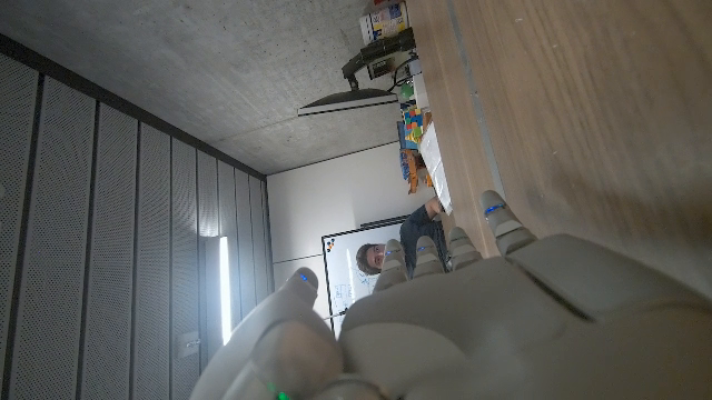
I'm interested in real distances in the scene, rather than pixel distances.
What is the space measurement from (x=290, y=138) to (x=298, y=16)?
1.023m

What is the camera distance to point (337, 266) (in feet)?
6.714

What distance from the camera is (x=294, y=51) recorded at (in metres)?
1.284

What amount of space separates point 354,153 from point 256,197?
40.97 inches

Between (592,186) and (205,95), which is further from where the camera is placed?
(205,95)

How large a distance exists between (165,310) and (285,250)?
1.120 m

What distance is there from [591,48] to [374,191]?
7.457 feet

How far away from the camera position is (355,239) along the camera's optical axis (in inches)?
80.50

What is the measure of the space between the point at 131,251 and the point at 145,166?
0.465m

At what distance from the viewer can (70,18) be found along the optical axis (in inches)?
38.22

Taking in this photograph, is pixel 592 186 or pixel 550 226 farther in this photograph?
pixel 550 226

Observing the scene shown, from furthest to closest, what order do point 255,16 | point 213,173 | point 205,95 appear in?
point 213,173 > point 205,95 > point 255,16

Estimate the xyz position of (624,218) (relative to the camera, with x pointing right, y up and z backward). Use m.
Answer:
(0.116, -0.002, -0.107)

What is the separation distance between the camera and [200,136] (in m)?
1.827

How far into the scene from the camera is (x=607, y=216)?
11.6cm

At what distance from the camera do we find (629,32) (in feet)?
0.295

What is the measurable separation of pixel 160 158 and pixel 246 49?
2.852ft

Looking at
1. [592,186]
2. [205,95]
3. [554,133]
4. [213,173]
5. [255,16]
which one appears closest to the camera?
[592,186]

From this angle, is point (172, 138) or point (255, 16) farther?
point (172, 138)

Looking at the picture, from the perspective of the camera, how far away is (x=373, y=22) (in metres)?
1.114

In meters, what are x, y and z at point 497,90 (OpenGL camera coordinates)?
(0.116, 0.093, -0.204)

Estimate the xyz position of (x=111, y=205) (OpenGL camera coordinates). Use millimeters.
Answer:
(-1252, 35, -1258)

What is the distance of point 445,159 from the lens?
0.466 meters
